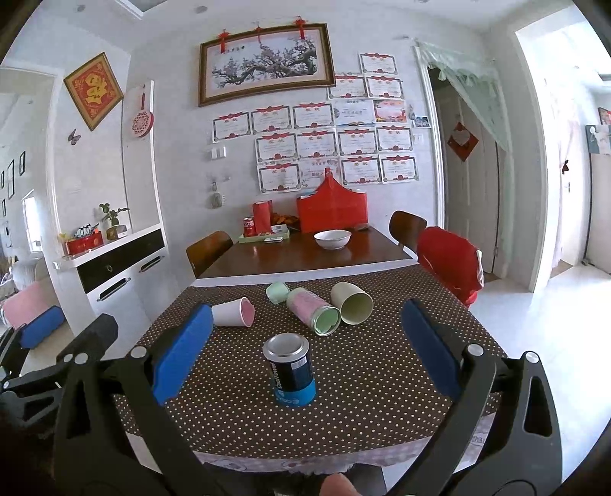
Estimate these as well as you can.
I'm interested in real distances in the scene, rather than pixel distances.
How far does the spot at x=203, y=151 sit from the spot at x=459, y=397? -> It comes to 1.77 m.
The spot at x=505, y=242 and the spot at x=170, y=249: distance? -> It's about 3.03 m.
I want to know how far the spot at x=439, y=110 is from the spot at x=375, y=189. -> roughly 1.60 m
Report the depth value at the spot at x=505, y=242. -> Around 1.68 m.
Could you estimate how far the spot at x=375, y=189 is from the camera? -> Estimated at 1.56 m.
Given the spot at x=459, y=397 and the spot at x=203, y=151, return the one closer to the camera. -> Pretty sure it's the spot at x=459, y=397.
In this picture, how far from the camera is the spot at x=170, y=249? -> That's 1.66 m.
Quick one: depth of the spot at x=398, y=107? -> 1.41 m, roughly.
